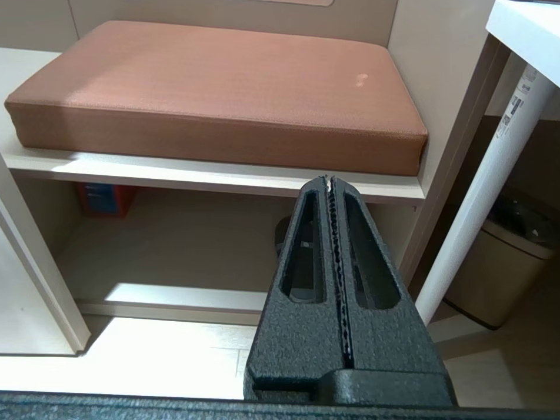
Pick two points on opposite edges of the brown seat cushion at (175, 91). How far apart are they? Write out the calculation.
True span ≈ 66.0 cm
Endpoints: (27, 80), (416, 109)
Apparent span = √((416 − 27)² + (109 − 80)²) = 390 px
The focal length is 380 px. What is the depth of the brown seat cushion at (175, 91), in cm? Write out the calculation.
Depth = focal length × true span / apparent span = 380 × 66.0 / 390 = 64.3 cm
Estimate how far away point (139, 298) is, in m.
0.85
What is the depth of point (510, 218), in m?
0.80
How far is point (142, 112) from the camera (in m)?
0.59
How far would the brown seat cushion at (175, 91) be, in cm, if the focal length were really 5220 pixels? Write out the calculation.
Depth = focal length × true span / apparent span = 5220 × 66.0 / 390 = 883.4 cm
